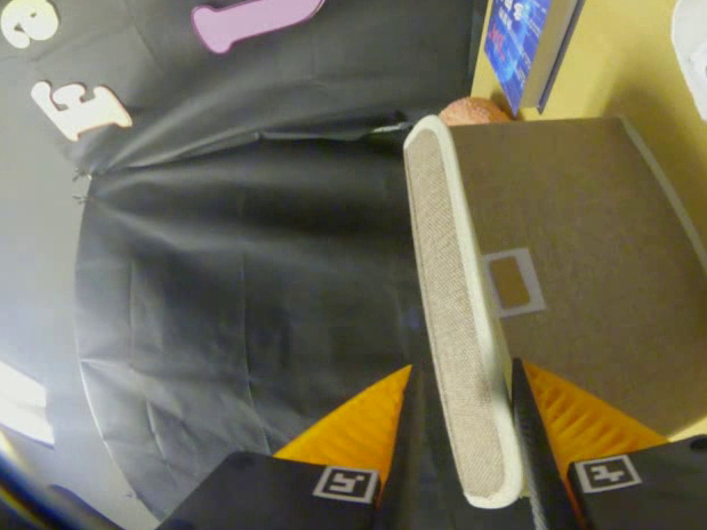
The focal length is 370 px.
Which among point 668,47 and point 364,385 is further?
point 364,385

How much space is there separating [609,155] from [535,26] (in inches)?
8.07

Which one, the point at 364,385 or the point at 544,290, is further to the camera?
the point at 364,385

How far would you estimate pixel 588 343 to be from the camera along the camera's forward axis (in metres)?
0.16

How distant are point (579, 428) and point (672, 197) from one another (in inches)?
8.45

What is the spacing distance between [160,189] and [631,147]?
1140 mm

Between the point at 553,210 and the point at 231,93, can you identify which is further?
the point at 231,93

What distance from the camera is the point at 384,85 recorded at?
79.9 centimetres

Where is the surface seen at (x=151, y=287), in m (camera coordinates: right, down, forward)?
(-0.563, 0.085, 0.920)

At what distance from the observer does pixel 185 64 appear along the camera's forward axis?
2.330ft

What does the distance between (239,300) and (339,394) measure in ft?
1.08

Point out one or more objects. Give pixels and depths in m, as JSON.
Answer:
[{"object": "brown box", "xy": [604, 276], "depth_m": 0.170}, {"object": "blue book", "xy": [536, 8], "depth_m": 0.257}, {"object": "yellow table", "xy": [639, 59], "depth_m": 0.183}]

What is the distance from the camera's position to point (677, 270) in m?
0.17

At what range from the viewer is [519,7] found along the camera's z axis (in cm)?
29.4

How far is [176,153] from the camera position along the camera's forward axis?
1.01 meters

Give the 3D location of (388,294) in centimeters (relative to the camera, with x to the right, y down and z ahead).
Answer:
(7.4, 7.2, 81.0)

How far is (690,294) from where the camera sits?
15.7cm

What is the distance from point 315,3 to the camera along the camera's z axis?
22.96 inches
